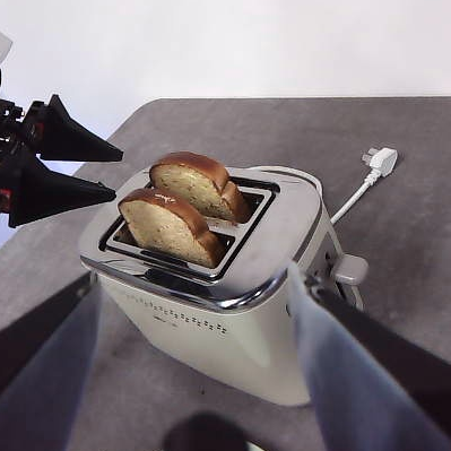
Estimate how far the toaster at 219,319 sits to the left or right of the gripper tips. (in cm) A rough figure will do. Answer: Right: 2 centimetres
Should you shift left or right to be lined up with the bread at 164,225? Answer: Left
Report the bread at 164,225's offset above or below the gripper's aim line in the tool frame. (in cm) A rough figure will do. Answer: Down: 13 centimetres
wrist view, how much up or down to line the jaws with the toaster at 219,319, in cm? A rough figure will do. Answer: Down: 18 centimetres
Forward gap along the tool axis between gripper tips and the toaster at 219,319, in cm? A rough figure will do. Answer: 23 centimetres
